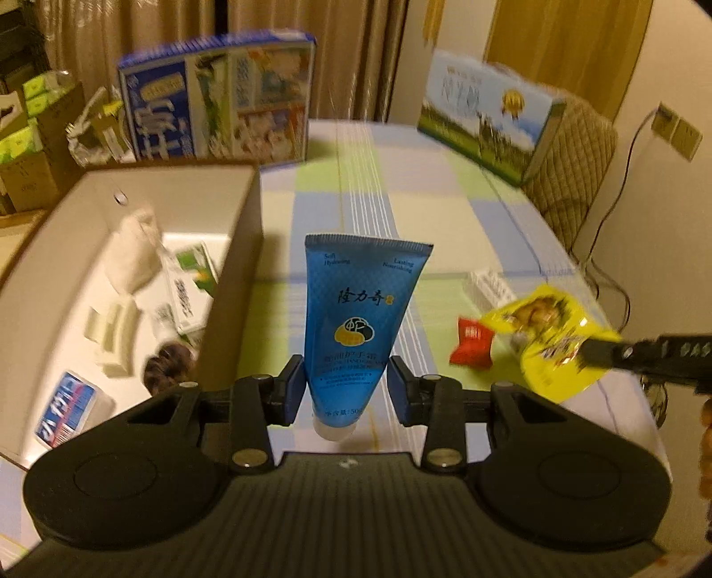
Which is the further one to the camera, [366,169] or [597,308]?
[366,169]

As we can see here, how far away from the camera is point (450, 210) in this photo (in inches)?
20.31

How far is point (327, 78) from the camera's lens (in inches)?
54.22

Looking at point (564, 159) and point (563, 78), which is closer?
point (563, 78)

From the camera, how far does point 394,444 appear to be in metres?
0.270

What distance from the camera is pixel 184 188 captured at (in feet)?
1.163

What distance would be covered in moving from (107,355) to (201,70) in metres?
0.363

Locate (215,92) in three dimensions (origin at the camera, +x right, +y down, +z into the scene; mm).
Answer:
(-183, -262, 377)

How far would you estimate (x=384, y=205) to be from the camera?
0.500 metres

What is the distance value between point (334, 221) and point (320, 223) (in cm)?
2.1

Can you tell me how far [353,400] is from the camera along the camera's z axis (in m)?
0.143

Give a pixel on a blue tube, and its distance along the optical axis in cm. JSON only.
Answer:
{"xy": [356, 329], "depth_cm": 12.9}

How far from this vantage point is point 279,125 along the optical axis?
1.546 feet

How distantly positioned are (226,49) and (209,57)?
0.082 ft

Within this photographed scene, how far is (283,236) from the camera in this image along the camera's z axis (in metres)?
0.431

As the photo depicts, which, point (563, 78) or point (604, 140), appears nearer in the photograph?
point (563, 78)

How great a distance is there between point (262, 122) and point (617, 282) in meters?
1.022

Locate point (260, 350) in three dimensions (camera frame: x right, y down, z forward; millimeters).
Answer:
(-89, 68, 320)
